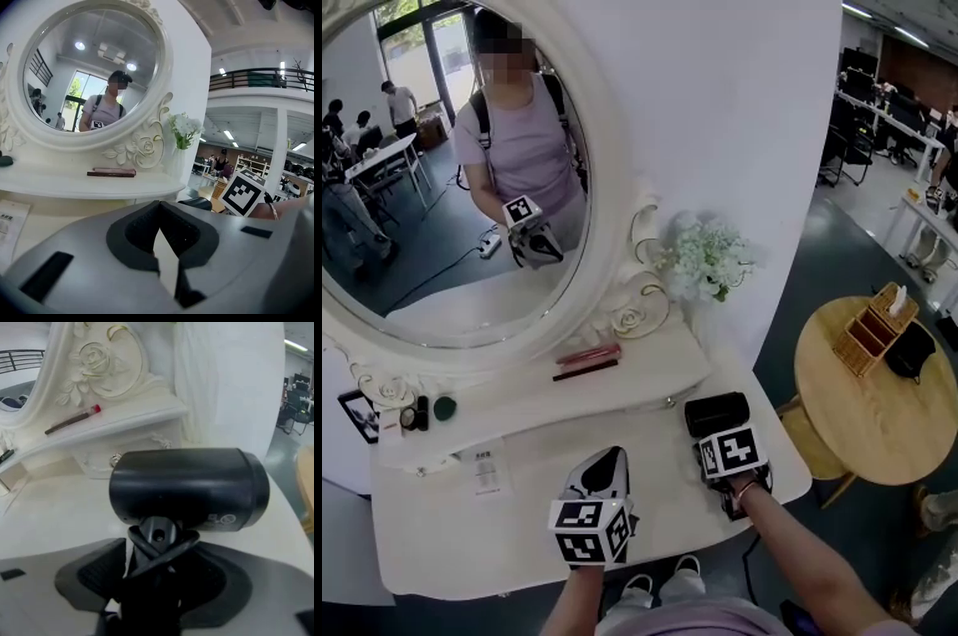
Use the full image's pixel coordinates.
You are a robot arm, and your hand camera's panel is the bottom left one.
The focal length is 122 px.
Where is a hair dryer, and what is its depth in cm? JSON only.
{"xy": [189, 488], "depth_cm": 8.2}
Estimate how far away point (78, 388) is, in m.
0.20
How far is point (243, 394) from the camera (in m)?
0.21
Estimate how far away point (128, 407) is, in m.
0.19
